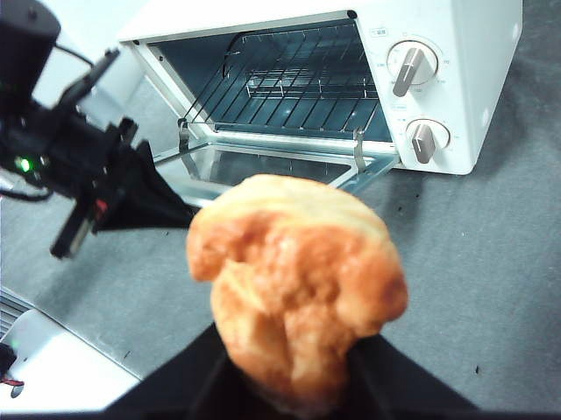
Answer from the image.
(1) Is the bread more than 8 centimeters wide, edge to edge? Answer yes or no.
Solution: No.
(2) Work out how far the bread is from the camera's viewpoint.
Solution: Roughly 7.7 centimeters.
